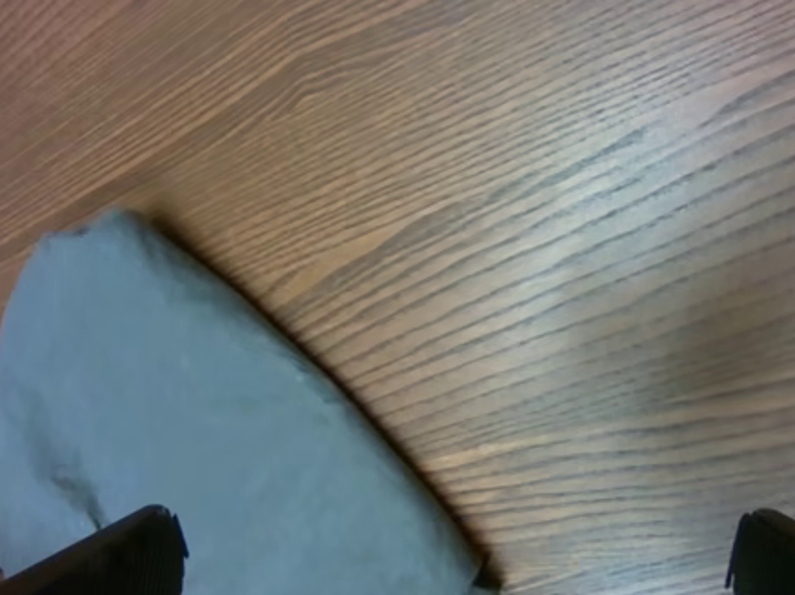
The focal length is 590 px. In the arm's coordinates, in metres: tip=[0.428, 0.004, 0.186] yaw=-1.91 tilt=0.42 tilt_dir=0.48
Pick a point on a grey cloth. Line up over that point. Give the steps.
Grey cloth: pixel (161, 404)
Where the gripper would land: (585, 340)
Offset right in the image ≈ -0.241 m
Offset up in the image ≈ -0.051 m
Image right, in the arm's axes = (cos(yaw), sin(yaw)) = (cos(-1.91), sin(-1.91)) = (-0.333, -0.943)
Image up, in the arm's axes = (-sin(yaw), cos(yaw)) = (0.943, -0.333)
Move = offset right × image right + offset up × image up = -0.241 × (-0.333, -0.943) + (-0.051) × (0.943, -0.333) = (0.032, 0.244) m
Goal = tip + move = (0.428, 0.004) + (0.032, 0.244) = (0.460, 0.248) m
Length of the move = √(0.032² + 0.244²) = 0.246 m
Lined up already (within 0.02 m)? 0.246 ≥ 0.02, so no
